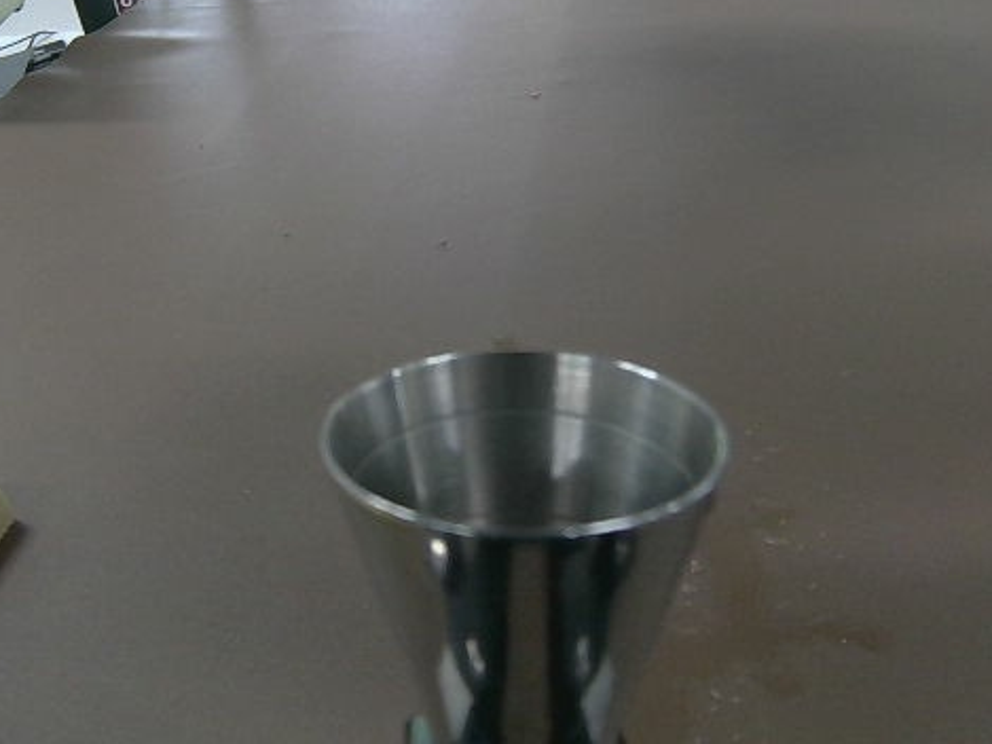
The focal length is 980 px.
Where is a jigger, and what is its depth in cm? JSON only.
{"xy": [527, 491], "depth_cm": 13.8}
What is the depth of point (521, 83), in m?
0.737
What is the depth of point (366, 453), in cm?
12.9
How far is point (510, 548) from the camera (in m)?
0.100
